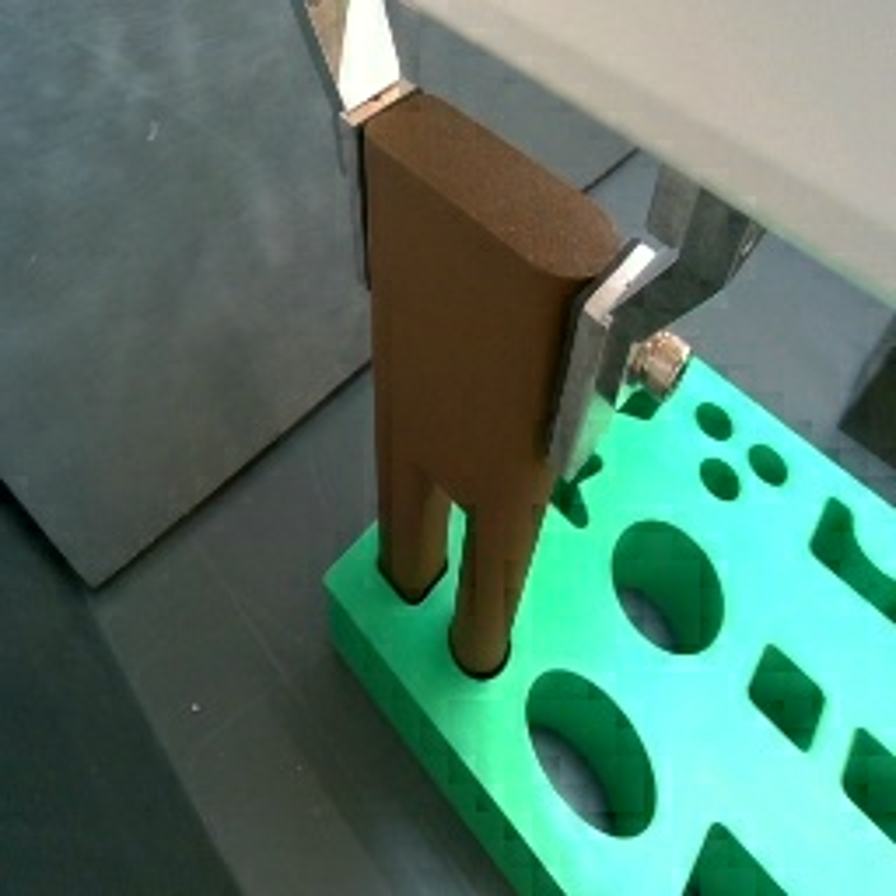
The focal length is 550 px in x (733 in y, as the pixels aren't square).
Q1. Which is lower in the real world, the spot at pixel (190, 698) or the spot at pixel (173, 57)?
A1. The spot at pixel (190, 698).

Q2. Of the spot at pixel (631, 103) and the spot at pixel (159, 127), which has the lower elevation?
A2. The spot at pixel (159, 127).

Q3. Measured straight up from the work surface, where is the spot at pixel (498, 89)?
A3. 7.5cm.

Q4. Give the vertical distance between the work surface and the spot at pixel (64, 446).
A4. 4.9cm.

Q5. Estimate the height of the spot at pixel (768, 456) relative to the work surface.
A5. 4.5cm.

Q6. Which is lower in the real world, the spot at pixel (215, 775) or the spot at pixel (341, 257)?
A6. The spot at pixel (215, 775).

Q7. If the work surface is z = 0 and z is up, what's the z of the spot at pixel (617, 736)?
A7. 3.6cm.

